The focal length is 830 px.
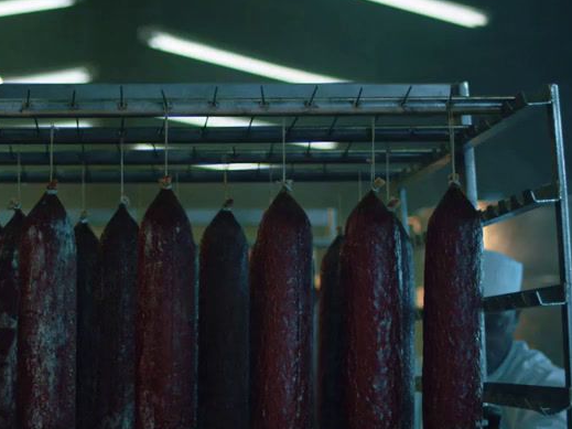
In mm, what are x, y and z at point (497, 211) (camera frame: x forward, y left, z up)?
(2506, -581, 9)

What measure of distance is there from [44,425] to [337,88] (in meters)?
1.17

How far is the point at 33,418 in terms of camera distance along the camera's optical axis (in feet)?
6.66

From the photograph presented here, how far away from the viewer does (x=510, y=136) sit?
7.75 meters

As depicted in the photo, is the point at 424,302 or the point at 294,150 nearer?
the point at 424,302

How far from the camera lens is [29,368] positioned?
6.68ft

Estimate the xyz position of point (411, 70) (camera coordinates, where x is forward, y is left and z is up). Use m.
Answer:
(7.05, -0.98, 1.17)

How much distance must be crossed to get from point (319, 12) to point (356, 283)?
455 centimetres

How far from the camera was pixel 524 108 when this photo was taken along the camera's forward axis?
90.7 inches

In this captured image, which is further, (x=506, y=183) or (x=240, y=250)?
(x=506, y=183)

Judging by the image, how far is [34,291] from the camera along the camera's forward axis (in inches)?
80.3

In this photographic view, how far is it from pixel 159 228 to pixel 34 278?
349 millimetres

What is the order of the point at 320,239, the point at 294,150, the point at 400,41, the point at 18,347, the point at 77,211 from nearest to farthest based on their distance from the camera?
the point at 18,347 < the point at 294,150 < the point at 320,239 < the point at 77,211 < the point at 400,41

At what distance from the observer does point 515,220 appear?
15.3 feet

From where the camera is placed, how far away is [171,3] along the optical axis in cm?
621

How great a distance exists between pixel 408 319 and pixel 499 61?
4761 mm

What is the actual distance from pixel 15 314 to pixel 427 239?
3.62 ft

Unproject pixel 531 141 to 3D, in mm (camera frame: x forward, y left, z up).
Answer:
(7605, -2037, 619)

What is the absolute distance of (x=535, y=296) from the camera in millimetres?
2252

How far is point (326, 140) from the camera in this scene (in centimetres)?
257

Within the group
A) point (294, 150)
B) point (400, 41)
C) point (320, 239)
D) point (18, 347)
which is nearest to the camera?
point (18, 347)

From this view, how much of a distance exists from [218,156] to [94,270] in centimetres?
57

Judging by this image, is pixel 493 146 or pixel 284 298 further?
pixel 493 146
